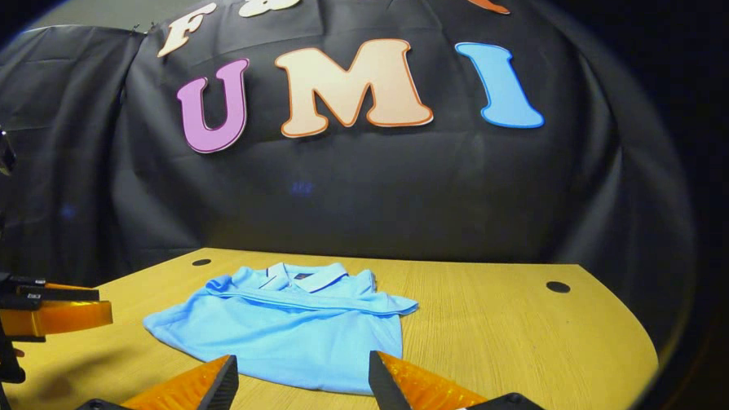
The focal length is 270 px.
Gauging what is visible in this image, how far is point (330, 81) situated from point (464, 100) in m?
0.32

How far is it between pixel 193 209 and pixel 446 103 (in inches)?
31.13

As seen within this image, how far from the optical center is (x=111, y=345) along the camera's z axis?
0.18 m

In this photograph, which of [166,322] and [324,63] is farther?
[324,63]

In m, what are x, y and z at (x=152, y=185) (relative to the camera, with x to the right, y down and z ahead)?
(-0.735, -0.118, 0.705)

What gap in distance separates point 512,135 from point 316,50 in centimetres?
53.6

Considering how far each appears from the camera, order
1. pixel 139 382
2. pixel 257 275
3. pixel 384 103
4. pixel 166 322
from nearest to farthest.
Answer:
pixel 139 382, pixel 166 322, pixel 257 275, pixel 384 103

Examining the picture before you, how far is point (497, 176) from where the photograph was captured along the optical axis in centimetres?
54.2

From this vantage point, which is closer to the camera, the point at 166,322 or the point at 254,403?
the point at 254,403

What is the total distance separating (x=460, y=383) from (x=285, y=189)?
0.59 meters

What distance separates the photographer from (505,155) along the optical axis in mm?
532

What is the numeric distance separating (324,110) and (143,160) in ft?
2.33

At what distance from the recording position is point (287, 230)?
2.166 ft

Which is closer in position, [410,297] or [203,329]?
[203,329]

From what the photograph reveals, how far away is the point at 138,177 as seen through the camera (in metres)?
0.70

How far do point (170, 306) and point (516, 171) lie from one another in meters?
0.78

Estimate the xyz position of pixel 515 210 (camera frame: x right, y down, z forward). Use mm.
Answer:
(361, -3, 543)

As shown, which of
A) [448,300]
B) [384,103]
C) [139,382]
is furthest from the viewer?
[384,103]

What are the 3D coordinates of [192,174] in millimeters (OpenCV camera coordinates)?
(-518, -129, 675)

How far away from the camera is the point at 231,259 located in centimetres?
61.0

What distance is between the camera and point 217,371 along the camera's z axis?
0.294ft

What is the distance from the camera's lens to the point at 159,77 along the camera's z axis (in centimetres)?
65.0

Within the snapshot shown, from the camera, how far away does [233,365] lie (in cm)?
10.5
